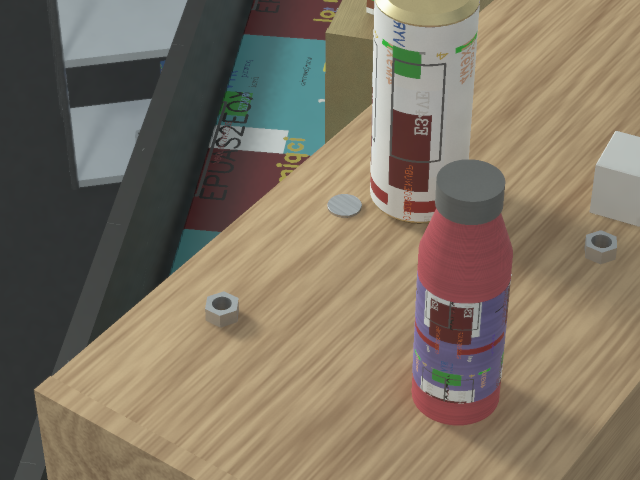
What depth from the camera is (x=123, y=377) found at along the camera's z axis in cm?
83.3

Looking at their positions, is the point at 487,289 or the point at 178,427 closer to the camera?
the point at 487,289

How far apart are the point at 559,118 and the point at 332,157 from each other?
0.455ft

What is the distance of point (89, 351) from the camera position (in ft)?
2.78

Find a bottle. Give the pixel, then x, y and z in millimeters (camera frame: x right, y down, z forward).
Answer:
[462,296], at (63, 25, 755)

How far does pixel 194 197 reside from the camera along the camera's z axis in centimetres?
173.9

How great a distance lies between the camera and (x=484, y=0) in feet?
4.22

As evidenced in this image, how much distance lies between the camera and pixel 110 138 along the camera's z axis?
2.97m

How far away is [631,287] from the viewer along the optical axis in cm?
88.4

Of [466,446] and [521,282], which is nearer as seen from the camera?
[466,446]

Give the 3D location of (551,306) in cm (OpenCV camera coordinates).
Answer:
(11.9, 3.4, 87.3)

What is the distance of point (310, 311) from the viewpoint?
87.0 centimetres

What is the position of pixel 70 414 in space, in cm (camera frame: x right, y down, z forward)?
(-12.0, 8.4, 81.8)

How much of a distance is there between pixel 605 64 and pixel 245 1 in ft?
3.49

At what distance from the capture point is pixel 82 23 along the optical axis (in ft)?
9.20

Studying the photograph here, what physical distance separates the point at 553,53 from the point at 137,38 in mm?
1789

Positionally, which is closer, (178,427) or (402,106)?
(178,427)

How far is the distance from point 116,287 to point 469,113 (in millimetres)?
655
